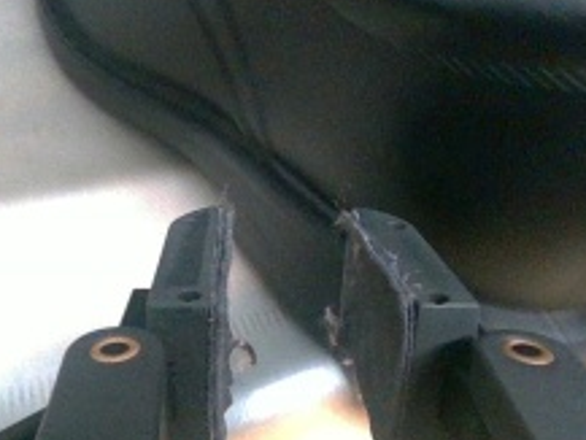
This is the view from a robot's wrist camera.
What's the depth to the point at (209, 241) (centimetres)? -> ~9.0 centimetres
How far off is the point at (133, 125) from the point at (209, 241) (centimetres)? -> ~10.8 centimetres
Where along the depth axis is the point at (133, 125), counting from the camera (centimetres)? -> ~18.6 centimetres
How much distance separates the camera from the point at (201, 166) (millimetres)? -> ~171 millimetres
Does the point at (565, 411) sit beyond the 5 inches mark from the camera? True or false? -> false
